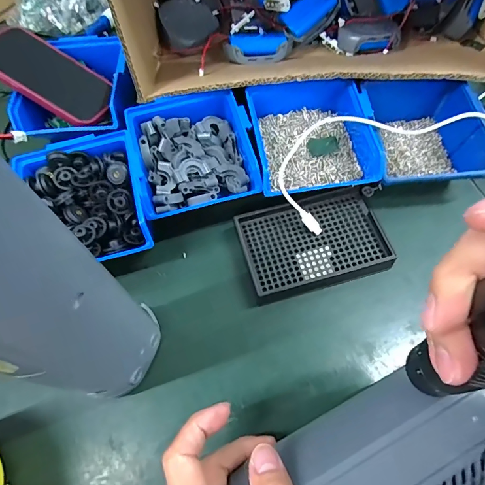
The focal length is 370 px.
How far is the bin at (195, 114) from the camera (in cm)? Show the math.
Opposite edges: (135, 169), (251, 142)
Physical size ≈ 12.4 cm
Apparent size = √((251 − 135)² + (169 − 142)²) = 119 px
Distance = focal length × physical size / apparent size = 370 × 12.4 / 119 = 38.6 cm
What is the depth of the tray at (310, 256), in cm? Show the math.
Opposite edges: (246, 261), (379, 224)
Physical size ≈ 13.7 cm
Apparent size = √((379 − 246)² + (261 − 224)²) = 138 px
Distance = focal length × physical size / apparent size = 370 × 13.7 / 138 = 36.7 cm
